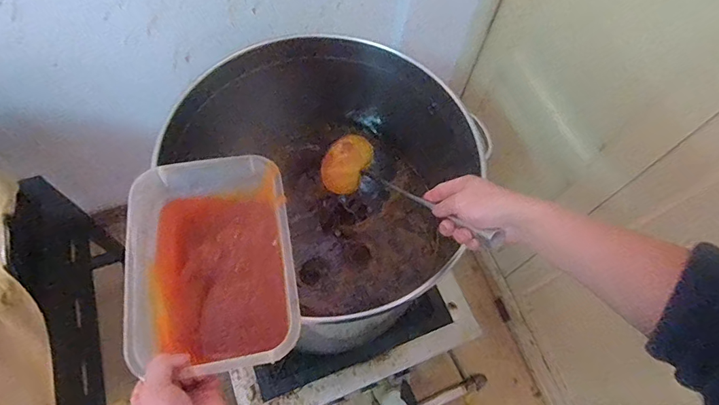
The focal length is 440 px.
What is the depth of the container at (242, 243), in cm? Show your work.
Endpoints: (211, 158), (211, 374)
Real size ~ 24.9 cm
Apparent size = 374 - 158 = 216 px
Depth = focal length * real size / apparent size = 440 * 24.9 / 216 = 50.7 cm
